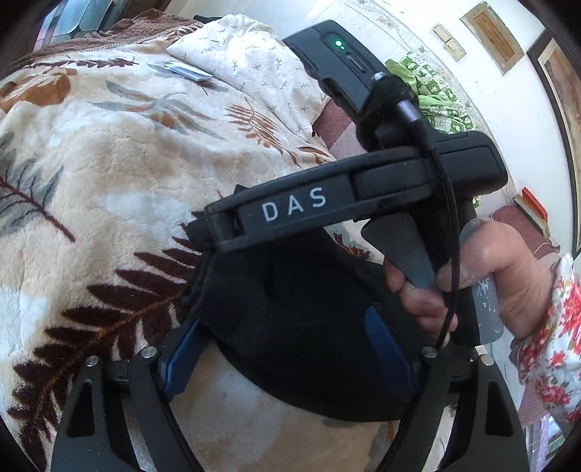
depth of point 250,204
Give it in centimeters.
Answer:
Roughly 7.7cm
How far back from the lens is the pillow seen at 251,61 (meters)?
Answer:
Roughly 0.345m
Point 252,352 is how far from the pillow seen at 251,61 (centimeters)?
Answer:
Roughly 50.2cm
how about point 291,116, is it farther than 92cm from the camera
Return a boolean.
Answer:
False
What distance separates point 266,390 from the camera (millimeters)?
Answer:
Roughly 104mm
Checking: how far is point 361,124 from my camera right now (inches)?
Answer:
Roughly 3.2in
